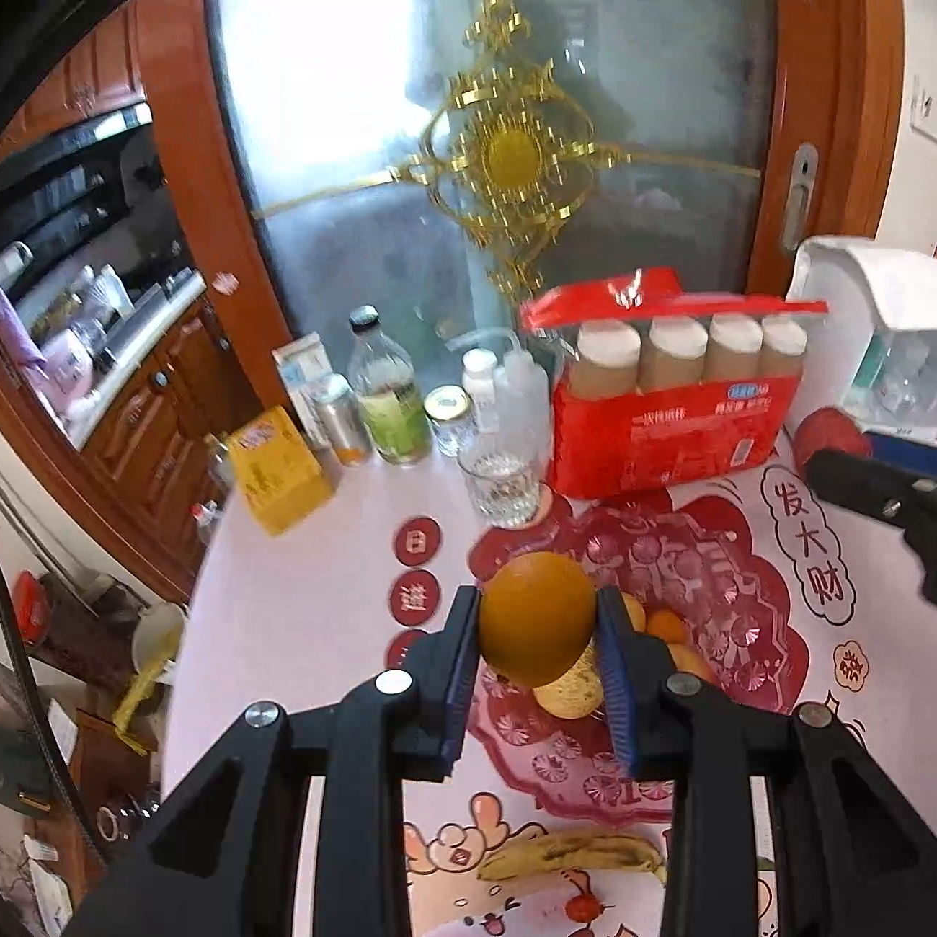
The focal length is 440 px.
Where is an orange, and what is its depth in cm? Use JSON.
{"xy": [539, 606], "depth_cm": 10.4}
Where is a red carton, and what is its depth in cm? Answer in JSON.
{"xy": [715, 427], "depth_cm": 41.3}
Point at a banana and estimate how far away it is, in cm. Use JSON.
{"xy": [579, 847], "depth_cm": 24.5}
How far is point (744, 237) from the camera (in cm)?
43.7
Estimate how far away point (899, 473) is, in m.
0.086
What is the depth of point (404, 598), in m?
0.417
